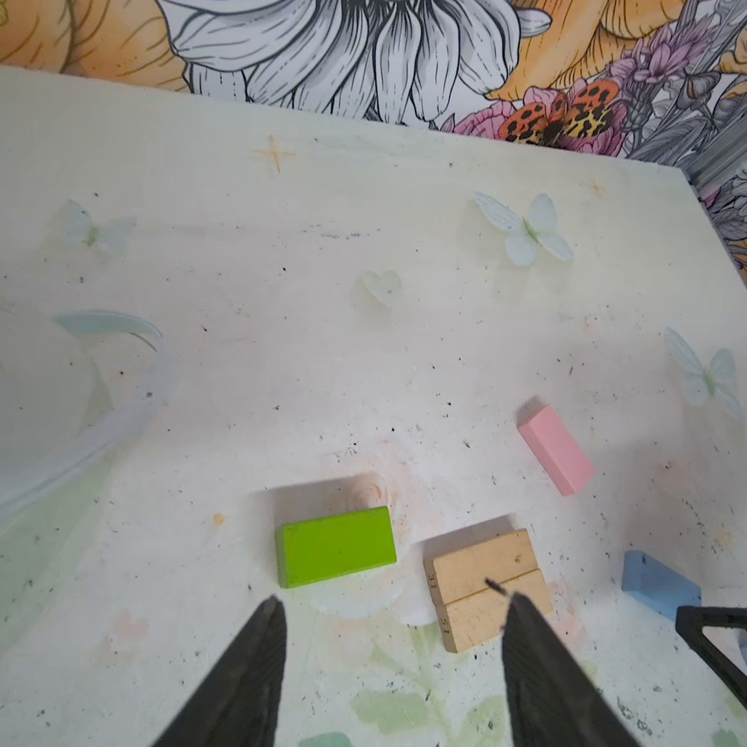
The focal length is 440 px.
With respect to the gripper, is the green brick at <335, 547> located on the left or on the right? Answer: left
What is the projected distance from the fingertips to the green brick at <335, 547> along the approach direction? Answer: 4.3 in
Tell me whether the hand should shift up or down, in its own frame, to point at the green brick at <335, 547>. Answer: down
